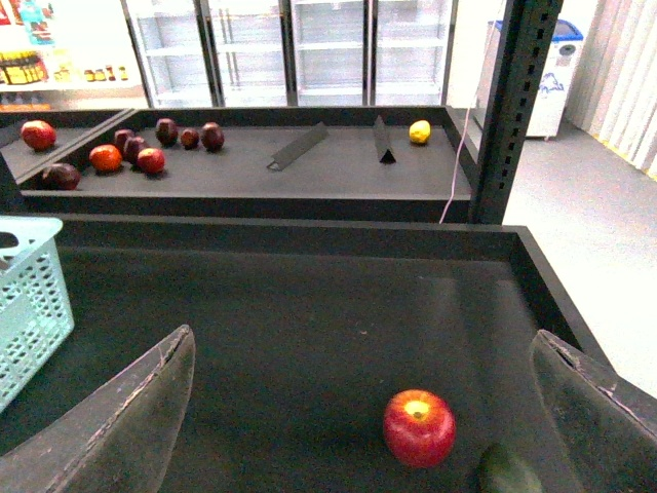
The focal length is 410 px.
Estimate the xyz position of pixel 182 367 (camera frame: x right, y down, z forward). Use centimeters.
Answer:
(-3.3, 2.6, 9.0)

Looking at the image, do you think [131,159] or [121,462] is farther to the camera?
[131,159]

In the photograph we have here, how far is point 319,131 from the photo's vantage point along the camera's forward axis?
1.426m

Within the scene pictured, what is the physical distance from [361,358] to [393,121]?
1095mm

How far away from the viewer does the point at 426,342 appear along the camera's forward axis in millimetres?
640

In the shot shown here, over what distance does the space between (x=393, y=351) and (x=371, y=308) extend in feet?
0.333

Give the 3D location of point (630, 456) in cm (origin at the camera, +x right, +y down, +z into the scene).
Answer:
(5.3, 3.6, 7.1)

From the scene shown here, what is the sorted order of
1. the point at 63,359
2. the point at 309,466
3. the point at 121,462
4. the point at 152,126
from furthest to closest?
the point at 152,126, the point at 63,359, the point at 309,466, the point at 121,462

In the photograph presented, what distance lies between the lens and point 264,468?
47.7cm

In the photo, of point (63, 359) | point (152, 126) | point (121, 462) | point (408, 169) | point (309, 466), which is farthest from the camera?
point (152, 126)

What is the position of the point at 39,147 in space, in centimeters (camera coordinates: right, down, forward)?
(-101.4, -36.5, 141.9)

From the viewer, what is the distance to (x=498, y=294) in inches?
28.70

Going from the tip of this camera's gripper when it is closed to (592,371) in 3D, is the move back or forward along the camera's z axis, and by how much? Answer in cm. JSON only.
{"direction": "back", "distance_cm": 1.9}

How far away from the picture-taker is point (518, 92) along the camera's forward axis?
2.121 feet

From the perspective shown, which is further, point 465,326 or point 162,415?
point 465,326

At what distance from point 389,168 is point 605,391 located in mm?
1136

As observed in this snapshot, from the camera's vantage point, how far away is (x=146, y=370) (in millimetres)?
80

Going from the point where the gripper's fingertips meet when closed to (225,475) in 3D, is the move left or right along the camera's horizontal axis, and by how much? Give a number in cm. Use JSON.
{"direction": "left", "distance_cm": 12.8}

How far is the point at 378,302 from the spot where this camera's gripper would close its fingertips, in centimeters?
62.9

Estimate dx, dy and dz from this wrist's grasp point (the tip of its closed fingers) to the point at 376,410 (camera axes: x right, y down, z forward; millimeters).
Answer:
(54, 186, 436)

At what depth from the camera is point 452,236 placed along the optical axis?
2.562 feet

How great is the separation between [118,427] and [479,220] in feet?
2.679

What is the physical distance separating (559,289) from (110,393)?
27.51 inches

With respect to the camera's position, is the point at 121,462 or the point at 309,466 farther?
the point at 309,466

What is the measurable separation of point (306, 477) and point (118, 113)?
156.6 centimetres

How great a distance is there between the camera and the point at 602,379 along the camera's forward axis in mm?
79

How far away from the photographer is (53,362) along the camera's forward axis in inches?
23.66
